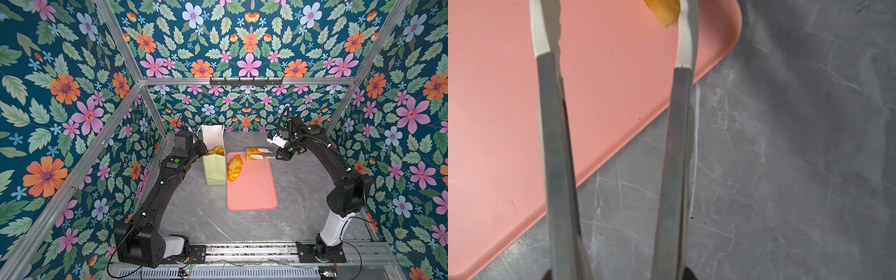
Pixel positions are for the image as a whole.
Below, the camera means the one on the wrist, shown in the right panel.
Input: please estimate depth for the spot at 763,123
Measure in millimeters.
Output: 312 mm
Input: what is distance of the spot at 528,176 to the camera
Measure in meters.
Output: 0.264 m
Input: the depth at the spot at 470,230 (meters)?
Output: 0.258 m
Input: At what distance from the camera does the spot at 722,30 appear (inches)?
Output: 11.3 in
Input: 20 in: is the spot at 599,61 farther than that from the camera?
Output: No
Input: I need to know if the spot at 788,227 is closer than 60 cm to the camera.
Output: Yes
